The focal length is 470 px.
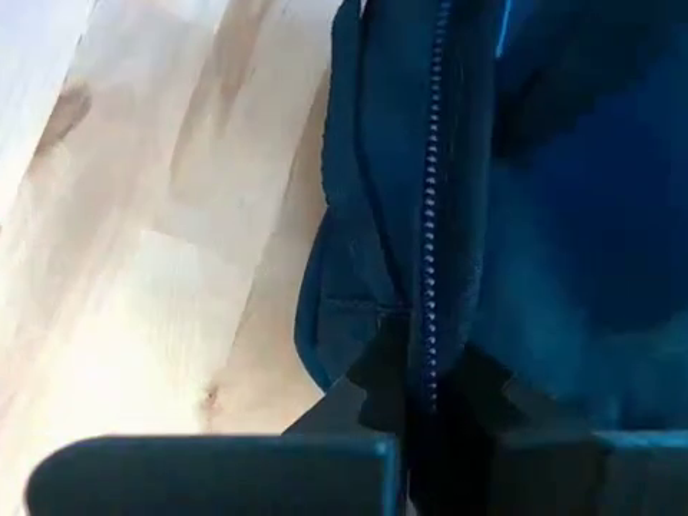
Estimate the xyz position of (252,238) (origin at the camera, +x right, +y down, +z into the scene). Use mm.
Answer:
(-33, -7, 175)

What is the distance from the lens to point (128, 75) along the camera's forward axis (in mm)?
178

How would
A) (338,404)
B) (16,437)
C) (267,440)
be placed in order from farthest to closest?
(16,437)
(338,404)
(267,440)

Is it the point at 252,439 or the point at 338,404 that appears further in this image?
the point at 338,404

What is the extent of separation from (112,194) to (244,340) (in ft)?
0.232

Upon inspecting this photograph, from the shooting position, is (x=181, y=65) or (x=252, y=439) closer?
(x=252, y=439)

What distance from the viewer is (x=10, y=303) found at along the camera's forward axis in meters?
0.163

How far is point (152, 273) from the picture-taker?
169 millimetres

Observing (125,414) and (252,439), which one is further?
(125,414)

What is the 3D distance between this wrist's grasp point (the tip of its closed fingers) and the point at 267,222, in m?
0.088

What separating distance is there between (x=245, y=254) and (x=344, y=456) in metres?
0.145

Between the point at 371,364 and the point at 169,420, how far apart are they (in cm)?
11.4

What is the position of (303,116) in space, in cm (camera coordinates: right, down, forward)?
(-1.6, -5.6, 18.4)

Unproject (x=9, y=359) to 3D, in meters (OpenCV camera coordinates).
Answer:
(-0.111, 0.034, 0.160)

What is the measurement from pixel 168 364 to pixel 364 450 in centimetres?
14.8

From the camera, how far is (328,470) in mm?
34

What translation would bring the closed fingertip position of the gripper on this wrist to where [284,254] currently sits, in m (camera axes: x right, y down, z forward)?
(-0.039, -0.020, 0.068)

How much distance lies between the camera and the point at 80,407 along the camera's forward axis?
0.528 feet

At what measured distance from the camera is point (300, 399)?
0.169 m

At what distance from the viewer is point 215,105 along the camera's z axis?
0.181 m

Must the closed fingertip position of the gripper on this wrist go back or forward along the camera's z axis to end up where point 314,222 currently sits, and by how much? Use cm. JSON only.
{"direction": "forward", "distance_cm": 7.0}

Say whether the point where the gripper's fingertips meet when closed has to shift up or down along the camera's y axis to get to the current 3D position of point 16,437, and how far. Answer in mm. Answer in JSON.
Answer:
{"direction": "down", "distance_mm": 40}

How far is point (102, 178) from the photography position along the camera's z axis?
17.2 cm

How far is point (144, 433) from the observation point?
0.162 metres

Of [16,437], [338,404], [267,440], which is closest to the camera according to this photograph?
[267,440]

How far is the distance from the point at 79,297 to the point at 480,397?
149 millimetres

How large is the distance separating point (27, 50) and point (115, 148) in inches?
1.87
